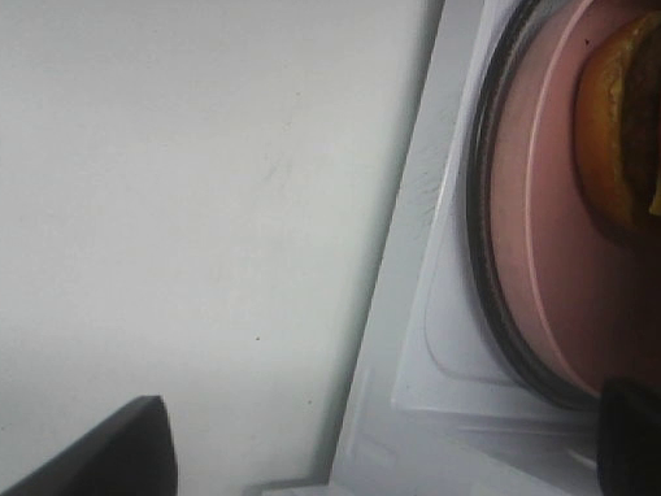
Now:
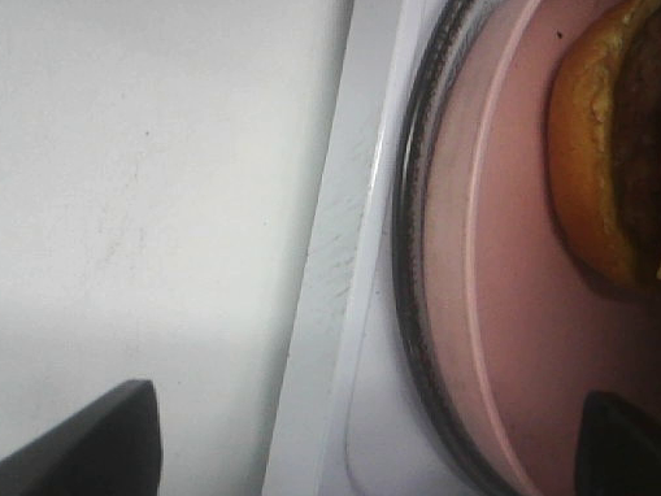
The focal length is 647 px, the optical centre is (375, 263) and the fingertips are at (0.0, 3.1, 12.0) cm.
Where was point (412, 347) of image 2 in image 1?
[476, 256]
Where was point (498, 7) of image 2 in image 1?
[549, 18]
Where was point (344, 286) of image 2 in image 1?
[431, 206]
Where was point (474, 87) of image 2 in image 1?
[534, 70]
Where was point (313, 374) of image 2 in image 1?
[405, 266]
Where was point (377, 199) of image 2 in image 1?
[457, 146]
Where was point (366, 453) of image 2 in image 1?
[439, 328]
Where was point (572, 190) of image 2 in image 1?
[591, 150]
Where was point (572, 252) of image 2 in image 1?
[587, 200]
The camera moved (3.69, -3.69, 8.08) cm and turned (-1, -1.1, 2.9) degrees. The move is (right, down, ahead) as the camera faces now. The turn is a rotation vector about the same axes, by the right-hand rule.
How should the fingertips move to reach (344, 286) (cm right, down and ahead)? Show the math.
Match in image 1: (431, 206)
Lens distortion: small
Without the rotation = (431, 206) rotated by (1, 1.1, -2.9) degrees = (440, 191)
Parallax in x = 440 − 344 = 96 px
Pixels from centre = 440 − 375 = 65 px
Depth = (focal length × move right − pixels from centre × move ahead) / parallax = (647 × 3.69 − 65 × 8.08) / 96 = (2387.43 − 525.2) / 96 = 1862.23 / 96 = 19.4 cm
Right of the camera = (x − centre x) × depth / focal length = (344 − 375) × 19.4 / 647 = -0.9 cm
Down from the camera = (y − centre y) × depth / focal length = (286 − 263) × 19.4 / 647 = 0.7 cm
Offset = (right, down, depth) − fingertips = (-0.9, 0.7, 19.4) − (0.0, 3.1, 12.0) = (-0.9, -2.4, 7.4) cm
Is that point where the fingertips would close? no
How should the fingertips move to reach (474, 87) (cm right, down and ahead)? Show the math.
Match in image 1: (534, 70)
Lens distortion: small
Without the rotation = (534, 70) rotated by (1, 1.1, -2.9) degrees = (538, 48)
Parallax in x = 538 − 474 = 64 px
Pixels from centre = 538 − 375 = 163 px
Depth = (focal length × move right − pixels from centre × move ahead) / parallax = (647 × 3.69 − 163 × 8.08) / 64 = (2387.43 − 1317.04) / 64 = 1070.39 / 64 = 16.7 cm
Right of the camera = (x − centre x) × depth / focal length = (474 − 375) × 16.7 / 647 = 2.6 cm
Down from the camera = (y − centre y) × depth / focal length = (87 − 263) × 16.7 / 647 = -4.5 cm
Offset = (right, down, depth) − fingertips = (2.6, -4.5, 16.7) − (0.0, 3.1, 12.0) = (2.6, -7.6, 4.7) cm
Is that point where the fingertips would close? no
